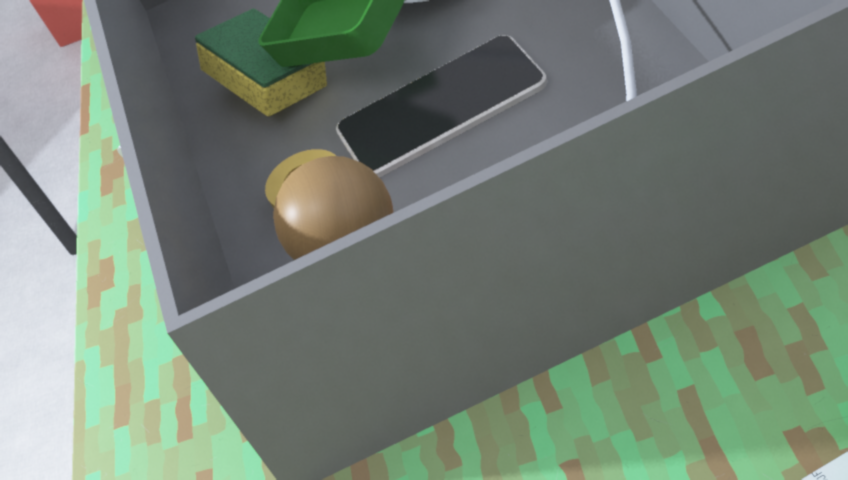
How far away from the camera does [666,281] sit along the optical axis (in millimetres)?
730

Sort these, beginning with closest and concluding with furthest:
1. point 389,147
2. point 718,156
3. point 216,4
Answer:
point 718,156
point 389,147
point 216,4

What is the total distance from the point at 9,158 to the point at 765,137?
142.7 centimetres

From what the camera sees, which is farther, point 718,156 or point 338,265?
point 718,156

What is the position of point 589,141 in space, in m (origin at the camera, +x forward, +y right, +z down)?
(0.634, 0.087, -0.052)

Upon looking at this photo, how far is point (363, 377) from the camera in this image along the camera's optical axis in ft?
2.281

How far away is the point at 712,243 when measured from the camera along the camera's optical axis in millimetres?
721

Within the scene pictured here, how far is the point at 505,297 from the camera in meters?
0.691

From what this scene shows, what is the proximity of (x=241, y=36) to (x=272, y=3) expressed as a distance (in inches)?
4.70

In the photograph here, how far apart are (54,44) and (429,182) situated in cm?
177.7

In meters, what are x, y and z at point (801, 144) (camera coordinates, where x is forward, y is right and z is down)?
(0.690, 0.217, -0.055)

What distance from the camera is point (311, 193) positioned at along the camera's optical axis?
69.4cm

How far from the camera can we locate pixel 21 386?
1.828 m

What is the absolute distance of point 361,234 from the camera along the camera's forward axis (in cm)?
62.8

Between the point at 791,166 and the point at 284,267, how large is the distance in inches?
11.84

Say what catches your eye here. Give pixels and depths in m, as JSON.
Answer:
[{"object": "sponge", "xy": [254, 66], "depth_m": 0.961}]

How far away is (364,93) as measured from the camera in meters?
0.976

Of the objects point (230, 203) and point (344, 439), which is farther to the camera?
point (230, 203)
